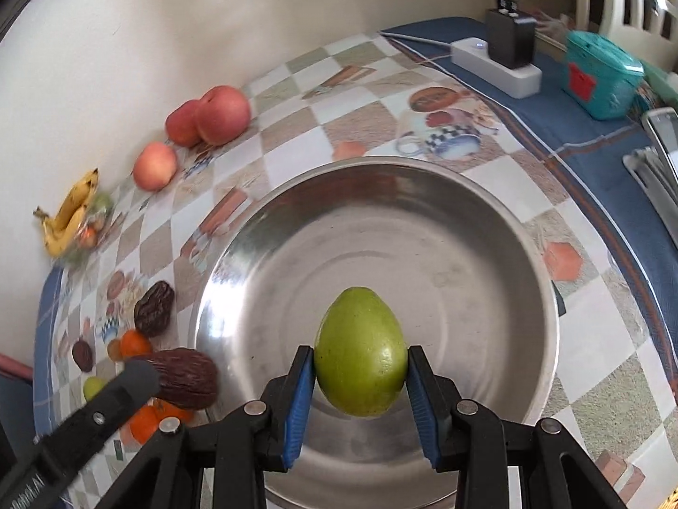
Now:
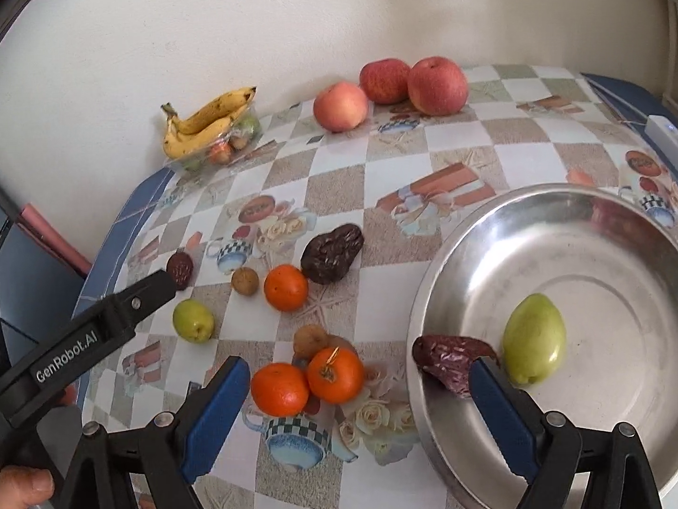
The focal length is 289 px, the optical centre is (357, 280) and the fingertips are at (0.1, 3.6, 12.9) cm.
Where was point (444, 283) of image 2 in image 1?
[211, 312]
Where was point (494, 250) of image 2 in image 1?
[255, 262]
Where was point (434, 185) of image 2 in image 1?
[215, 219]
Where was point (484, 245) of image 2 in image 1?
[241, 265]
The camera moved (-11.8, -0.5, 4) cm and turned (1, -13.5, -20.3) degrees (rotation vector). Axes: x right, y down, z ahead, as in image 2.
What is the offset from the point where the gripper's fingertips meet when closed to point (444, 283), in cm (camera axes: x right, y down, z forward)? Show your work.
Match in image 1: (211, 312)
Lens distortion: too large to triangulate
Depth: about 17.3 cm
Right of the camera: about 5.4 cm
Down from the camera: about 0.2 cm
Offset = (right, down, depth) - fingertips = (5.4, 0.2, 17.3) - (0.1, 3.6, 12.9) = (5.3, -3.4, 4.4) cm
Would the fingertips close on that exact spot? no
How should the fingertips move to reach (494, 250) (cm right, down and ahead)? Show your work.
Match in image 1: (255, 262)
Lens distortion: too large to triangulate
Depth: about 18.8 cm
Right of the camera: about 9.8 cm
Down from the camera: about -2.1 cm
Offset = (right, down, depth) - fingertips = (9.8, -2.1, 18.8) - (0.1, 3.6, 12.9) = (9.7, -5.7, 5.9) cm
Would the fingertips close on that exact spot? no
